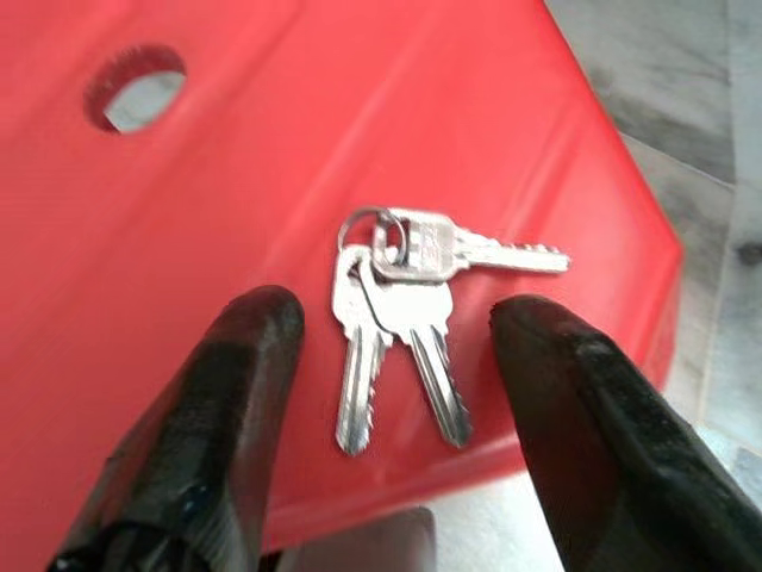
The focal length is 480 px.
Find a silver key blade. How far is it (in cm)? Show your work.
Pixel: (454, 420)
Edge pixels: (422, 328), (461, 446)
Span in the image = √((461 - 422)² + (446 - 328)²) = 124 px
Physical span ≈ 2.6 cm
Distance = focal length · physical span / span in the image = 480 · 2.6 / 124 = 10.1 cm
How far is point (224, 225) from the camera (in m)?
0.124
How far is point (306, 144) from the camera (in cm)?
13.1
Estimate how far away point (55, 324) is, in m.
0.116
